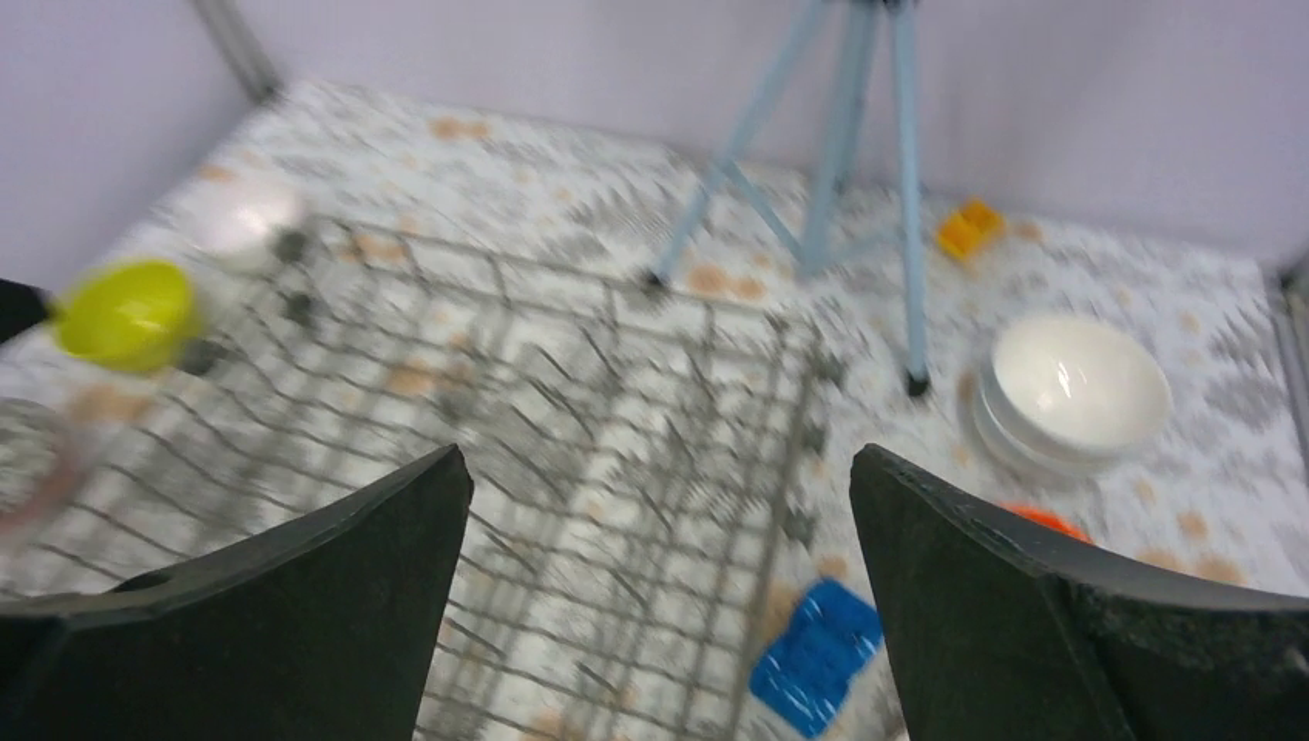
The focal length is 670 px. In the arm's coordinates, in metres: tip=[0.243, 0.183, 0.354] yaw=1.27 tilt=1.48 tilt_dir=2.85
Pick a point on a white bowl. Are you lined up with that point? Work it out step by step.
White bowl: pixel (1084, 394)
Going straight down, the gripper lands at: (685, 706)
Gap right in the image ≈ 0.287 m
Gap up in the image ≈ 0.189 m
Image right, in the arm's axes = (cos(yaw), sin(yaw)) = (cos(1.27), sin(1.27)) = (0.296, 0.955)
Image up, in the arm's axes = (-sin(yaw), cos(yaw)) = (-0.955, 0.296)
Move = gap right × image right + gap up × image up = 0.287 × (0.296, 0.955) + 0.189 × (-0.955, 0.296) = (-0.096, 0.330) m
New position = tip + move = (0.243, 0.183) + (-0.096, 0.330) = (0.147, 0.513) m
Length of the move = √((-0.096)² + 0.330²) = 0.344 m
Lined up (within 0.02 m)? 0.344 ≥ 0.02, so no
